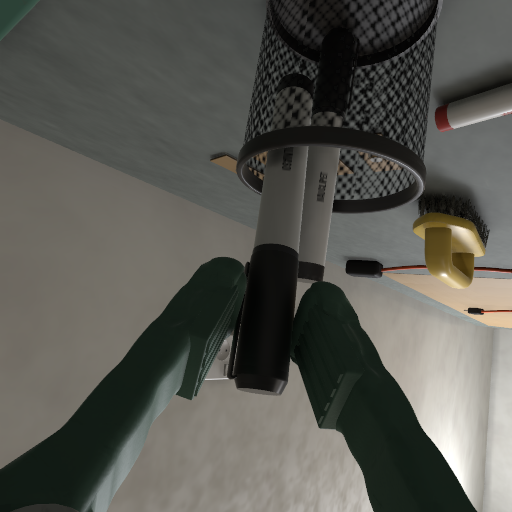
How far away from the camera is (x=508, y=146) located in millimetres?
299

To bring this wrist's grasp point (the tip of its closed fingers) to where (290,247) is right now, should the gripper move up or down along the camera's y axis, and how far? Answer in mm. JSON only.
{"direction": "up", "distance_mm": 21}

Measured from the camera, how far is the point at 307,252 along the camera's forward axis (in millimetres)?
184

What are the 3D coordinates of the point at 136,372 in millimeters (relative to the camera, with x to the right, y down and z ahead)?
(-25, 24, 81)

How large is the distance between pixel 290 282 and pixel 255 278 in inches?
0.48

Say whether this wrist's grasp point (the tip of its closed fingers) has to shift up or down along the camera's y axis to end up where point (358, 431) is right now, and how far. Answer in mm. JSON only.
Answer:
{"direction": "down", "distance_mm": 25}

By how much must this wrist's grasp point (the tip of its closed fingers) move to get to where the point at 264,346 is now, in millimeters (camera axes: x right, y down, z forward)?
(-1, 11, -13)

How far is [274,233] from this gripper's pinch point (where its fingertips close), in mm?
26

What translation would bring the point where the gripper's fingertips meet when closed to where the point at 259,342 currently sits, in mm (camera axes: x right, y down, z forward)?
(-3, 10, -13)

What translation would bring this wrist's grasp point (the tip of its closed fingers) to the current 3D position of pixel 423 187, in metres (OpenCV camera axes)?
(0.064, -0.046, 0.023)

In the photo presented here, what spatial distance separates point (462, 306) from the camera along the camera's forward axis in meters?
1.403

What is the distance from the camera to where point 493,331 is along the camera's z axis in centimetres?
303.7

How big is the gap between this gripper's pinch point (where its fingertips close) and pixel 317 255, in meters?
0.058

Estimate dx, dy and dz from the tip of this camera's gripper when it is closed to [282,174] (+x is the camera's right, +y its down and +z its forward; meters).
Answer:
(0.006, -0.049, 0.015)

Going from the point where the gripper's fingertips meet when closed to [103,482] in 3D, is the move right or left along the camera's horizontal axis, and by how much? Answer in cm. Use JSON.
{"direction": "left", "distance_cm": 2.8}

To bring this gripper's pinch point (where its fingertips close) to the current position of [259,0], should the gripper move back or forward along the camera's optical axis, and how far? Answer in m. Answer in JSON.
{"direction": "forward", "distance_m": 0.065}

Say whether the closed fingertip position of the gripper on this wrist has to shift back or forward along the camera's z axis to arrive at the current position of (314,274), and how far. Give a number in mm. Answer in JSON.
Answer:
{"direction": "forward", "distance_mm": 48}

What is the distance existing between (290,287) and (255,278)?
0.012 metres

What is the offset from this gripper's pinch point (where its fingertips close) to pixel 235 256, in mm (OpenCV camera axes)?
(-45, -17, 637)

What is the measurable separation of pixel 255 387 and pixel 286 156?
88mm
